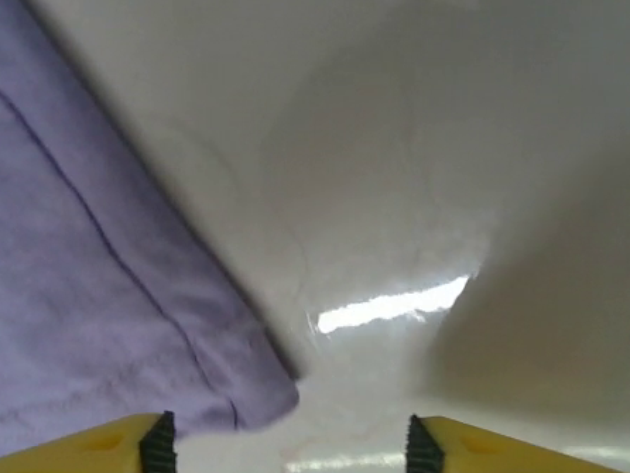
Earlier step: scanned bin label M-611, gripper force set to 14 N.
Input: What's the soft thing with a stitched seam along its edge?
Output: A purple cloth
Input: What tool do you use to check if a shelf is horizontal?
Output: A spirit level
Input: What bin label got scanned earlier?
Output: M-611
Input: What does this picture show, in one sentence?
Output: A wrist camera view of a gripper over a shiny pale surface, with the corner of a hemmed cloth on the left.
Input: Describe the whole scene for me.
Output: A piece of purple fabric with a stitched hem lies at the left on a smooth, glossy, greyish surface. Bright light reflects off the surface, and there are soft shadows across it. Two yellow gripper fingers with dark ridged tips show at the bottom edge.
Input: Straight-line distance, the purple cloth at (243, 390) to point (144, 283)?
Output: 3.0 cm.
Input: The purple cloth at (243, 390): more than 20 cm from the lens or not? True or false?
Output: False.
